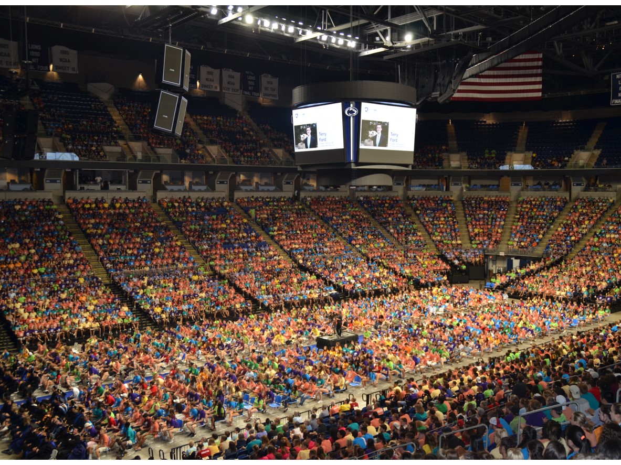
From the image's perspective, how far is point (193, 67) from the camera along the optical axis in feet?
168

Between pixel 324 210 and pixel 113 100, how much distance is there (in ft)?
59.4

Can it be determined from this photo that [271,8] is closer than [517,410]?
No

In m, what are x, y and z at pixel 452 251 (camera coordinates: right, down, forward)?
(10.55, 1.40, 45.16)

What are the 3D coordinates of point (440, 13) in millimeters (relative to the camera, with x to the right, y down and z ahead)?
(6518, -10984, 30507)

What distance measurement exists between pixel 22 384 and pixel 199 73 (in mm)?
35744

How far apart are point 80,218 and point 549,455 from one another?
112 feet

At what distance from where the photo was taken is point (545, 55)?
46.6m

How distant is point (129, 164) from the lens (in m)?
39.9

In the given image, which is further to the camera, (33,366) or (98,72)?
(98,72)

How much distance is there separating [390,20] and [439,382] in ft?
70.2

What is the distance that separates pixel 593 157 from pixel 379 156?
29.3 metres

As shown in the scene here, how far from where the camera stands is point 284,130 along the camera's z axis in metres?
52.7

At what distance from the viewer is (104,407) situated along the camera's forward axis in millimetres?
18213

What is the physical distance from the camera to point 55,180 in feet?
130

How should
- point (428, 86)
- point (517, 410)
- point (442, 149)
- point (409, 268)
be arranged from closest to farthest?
point (517, 410), point (428, 86), point (409, 268), point (442, 149)

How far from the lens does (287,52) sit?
4946 cm

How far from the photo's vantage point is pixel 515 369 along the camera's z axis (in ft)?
60.1

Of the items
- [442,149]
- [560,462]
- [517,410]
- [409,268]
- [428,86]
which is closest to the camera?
[560,462]

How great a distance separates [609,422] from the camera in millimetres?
8807

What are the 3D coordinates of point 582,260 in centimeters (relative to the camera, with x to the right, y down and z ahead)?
(1779, 185, 3959)

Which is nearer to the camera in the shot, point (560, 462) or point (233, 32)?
point (560, 462)

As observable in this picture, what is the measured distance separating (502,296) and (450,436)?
985 inches
